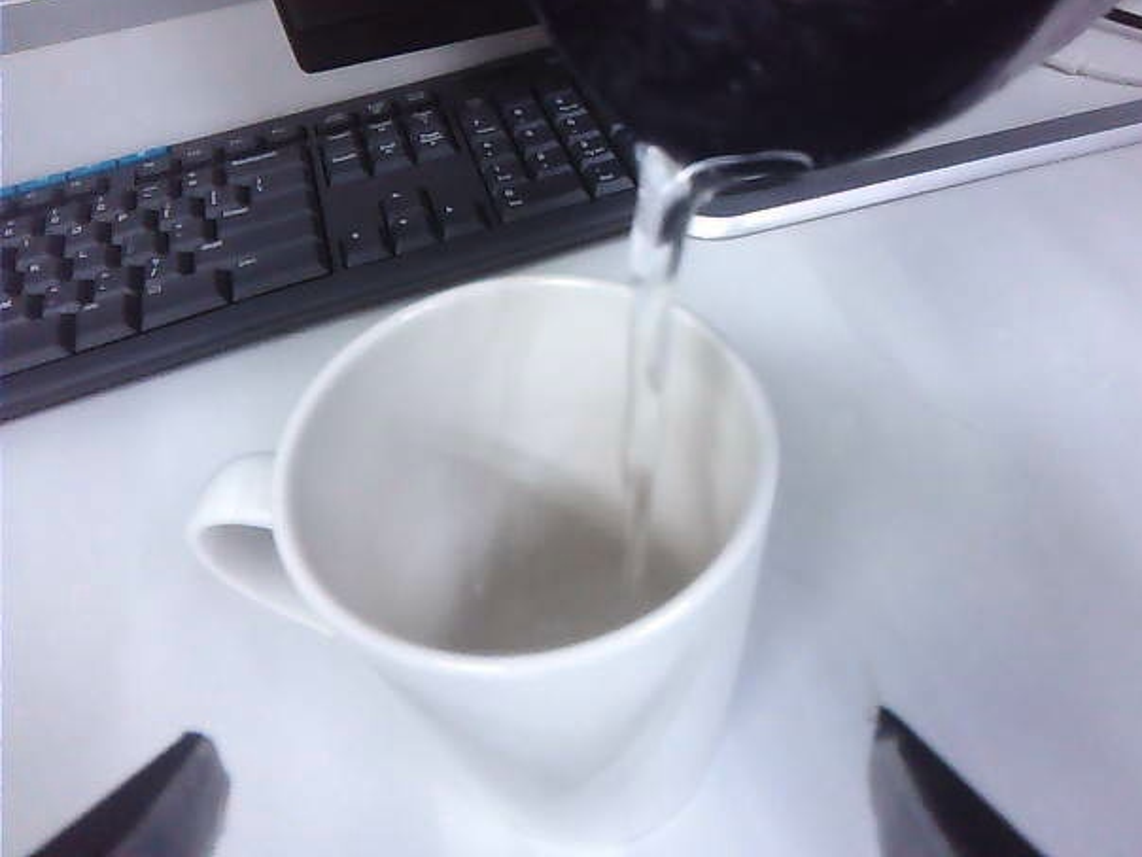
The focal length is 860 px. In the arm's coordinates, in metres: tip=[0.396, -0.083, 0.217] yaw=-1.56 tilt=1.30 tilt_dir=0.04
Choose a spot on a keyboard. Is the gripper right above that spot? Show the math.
Keyboard: at (286, 195)
Spot straight below the gripper: below the picture
Error right in the picture ≈ -0.145 m
Error up in the picture ≈ 0.276 m
Picture right, in the arm's axes = (cos(yaw), sin(yaw)) = (cos(-1.56), sin(-1.56)) = (0.011, -1.000)
Picture up, in the arm's axes = (-sin(yaw), cos(yaw)) = (1.000, 0.011)
Move = error right · picture right + error up · picture up = -0.145 · (0.011, -1.000) + 0.276 · (1.000, 0.011) = (0.274, 0.148) m
New position = tip + move = (0.396, -0.083) + (0.274, 0.148) = (0.670, 0.065) m
Length of the move = √(0.274² + 0.148²) = 0.311 m
Lined up (within 0.02 m)? 0.311 ≥ 0.02, so no
